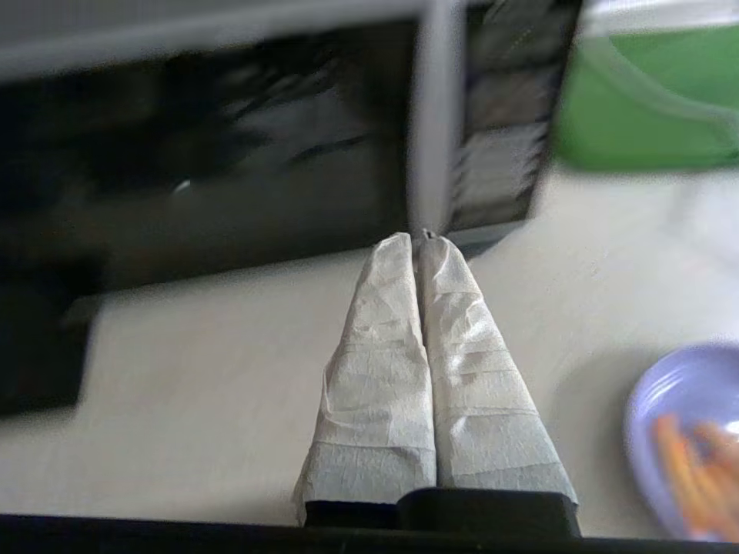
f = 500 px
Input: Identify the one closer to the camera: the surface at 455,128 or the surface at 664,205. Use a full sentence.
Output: Of the surface at 455,128 and the surface at 664,205, nearest the camera position is the surface at 455,128.
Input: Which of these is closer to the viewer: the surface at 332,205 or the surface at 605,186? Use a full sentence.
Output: Comparing the surface at 332,205 with the surface at 605,186, the nearer to the camera is the surface at 332,205.
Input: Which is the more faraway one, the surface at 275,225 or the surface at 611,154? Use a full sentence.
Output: In terms of distance to the camera, between the surface at 275,225 and the surface at 611,154 the larger belongs to the surface at 611,154.
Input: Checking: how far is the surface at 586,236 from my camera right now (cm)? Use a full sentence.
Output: From the viewpoint of this photo, the surface at 586,236 is 53.0 centimeters away.
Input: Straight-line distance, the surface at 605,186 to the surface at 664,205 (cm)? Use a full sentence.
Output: In the real scene, the surface at 605,186 and the surface at 664,205 are separated by 6.4 centimeters, point to point.
